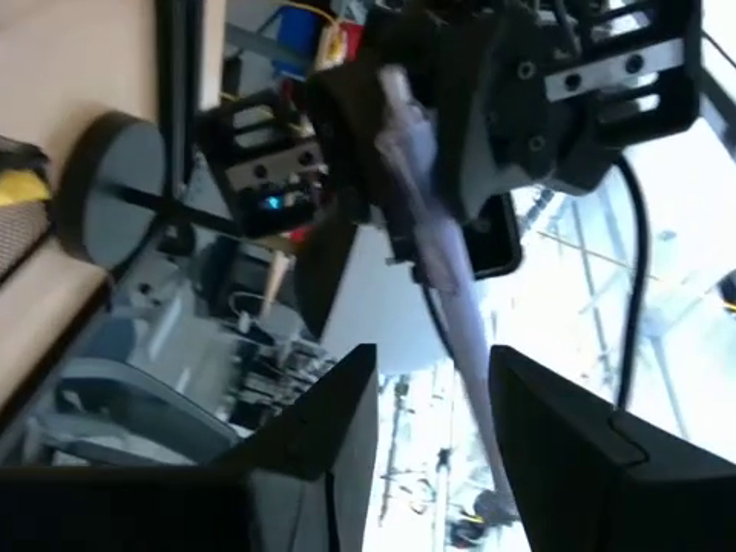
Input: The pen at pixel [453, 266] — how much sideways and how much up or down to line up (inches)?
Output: right 0.3 inches, up 0.6 inches
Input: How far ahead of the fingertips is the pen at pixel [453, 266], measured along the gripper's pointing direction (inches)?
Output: 0.9 inches
